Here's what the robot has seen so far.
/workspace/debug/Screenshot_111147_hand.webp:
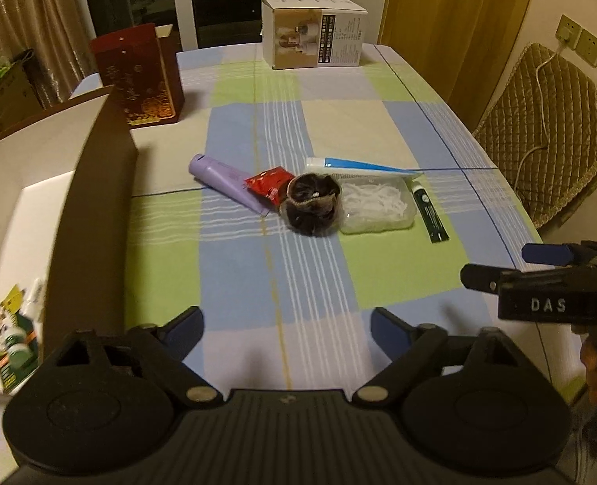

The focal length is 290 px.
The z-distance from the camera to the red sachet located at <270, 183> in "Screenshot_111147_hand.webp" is 12 inches.
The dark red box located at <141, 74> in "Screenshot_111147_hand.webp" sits 12 inches from the camera.
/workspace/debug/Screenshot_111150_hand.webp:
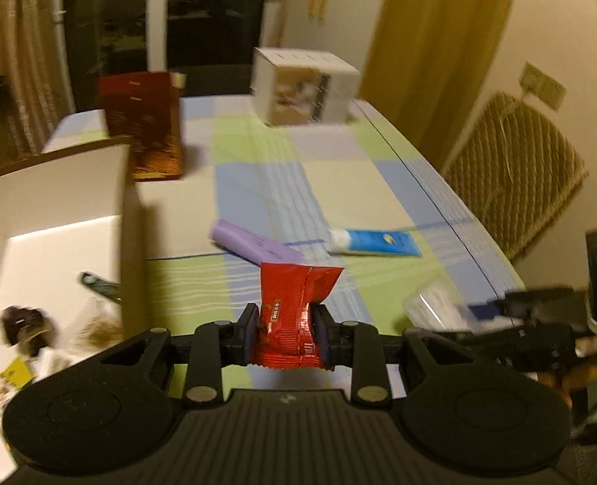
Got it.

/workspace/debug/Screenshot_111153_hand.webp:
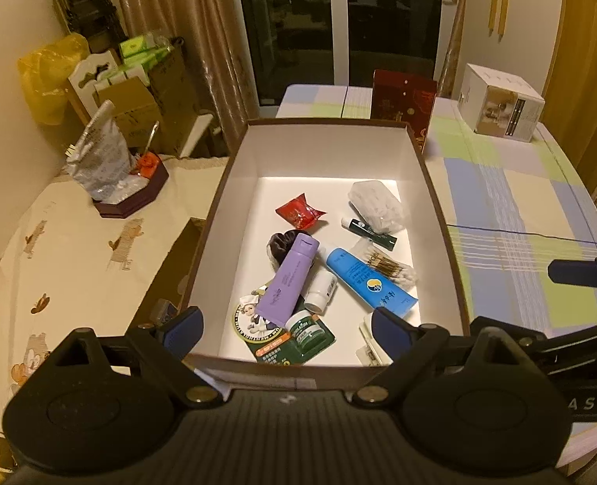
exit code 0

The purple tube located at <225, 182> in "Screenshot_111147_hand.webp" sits 12 inches from the camera.
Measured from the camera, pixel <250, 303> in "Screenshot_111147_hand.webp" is 10 inches away.
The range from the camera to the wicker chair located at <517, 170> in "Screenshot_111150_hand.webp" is 27 inches.
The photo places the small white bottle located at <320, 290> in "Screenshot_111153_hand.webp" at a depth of 13 inches.
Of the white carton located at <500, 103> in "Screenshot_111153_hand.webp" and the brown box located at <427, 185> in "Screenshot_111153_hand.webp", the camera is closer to the brown box.
